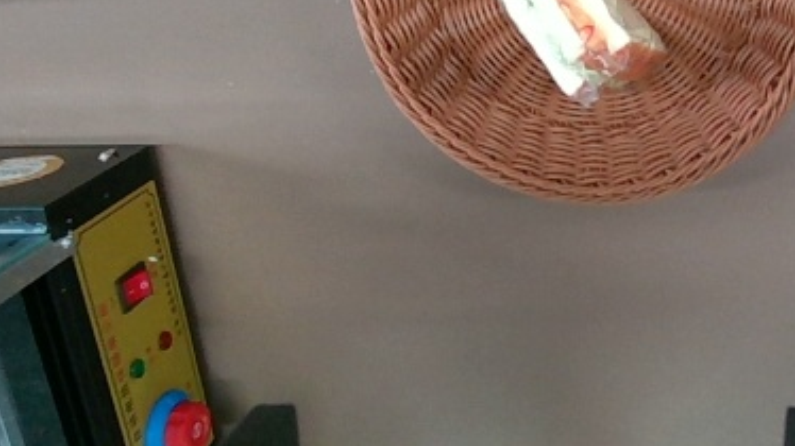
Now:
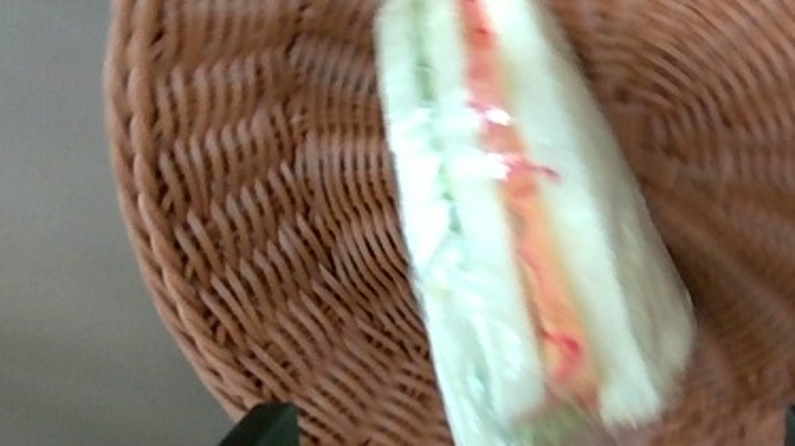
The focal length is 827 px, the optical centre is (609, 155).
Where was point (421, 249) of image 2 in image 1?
[517, 16]
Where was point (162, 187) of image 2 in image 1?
[388, 46]
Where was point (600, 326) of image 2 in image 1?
[599, 18]
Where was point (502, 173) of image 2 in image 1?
out of view
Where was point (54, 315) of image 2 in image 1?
[335, 154]
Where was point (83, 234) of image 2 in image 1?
[340, 104]
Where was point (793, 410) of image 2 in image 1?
on the gripper
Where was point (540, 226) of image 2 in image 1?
out of view
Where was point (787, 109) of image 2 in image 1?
out of view
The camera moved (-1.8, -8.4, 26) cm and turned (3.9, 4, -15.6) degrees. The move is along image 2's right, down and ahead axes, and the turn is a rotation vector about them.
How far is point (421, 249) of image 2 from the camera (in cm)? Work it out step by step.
Same point in image 1: (517, 16)
Lens distortion: small
With the camera's turn undone = (517, 16) rotated by (-3.9, -4, 15.6) degrees = (493, 44)
Shift in y = 44 − 249 = -205 px
Pixels from centre = 44 − 155 = -111 px
Depth = (focal length × move down − pixels from centre × move ahead) ÷ shift = (827 × (-8.4) − (-111) × 26) ÷ (-205) = (-6946.8 − (-2886)) ÷ (-205) = -4060.8 ÷ (-205) = 19.8 cm
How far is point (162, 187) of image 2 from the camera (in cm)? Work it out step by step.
Same point in image 1: (388, 46)
Lens distortion: small
With the camera's turn undone = (388, 46) rotated by (-3.9, -4, 15.6) degrees = (358, 37)
Shift in x = 358 − 162 = 196 px
Pixels from centre = 358 − 609 = -251 px
Depth = (focal length × move right − pixels from centre × move ahead) ÷ shift = (827 × (-1.8) − (-251) × 26) ÷ 196 = (-1488.6 − (-6526)) ÷ 196 = 5037.4 ÷ 196 = 25.7 cm
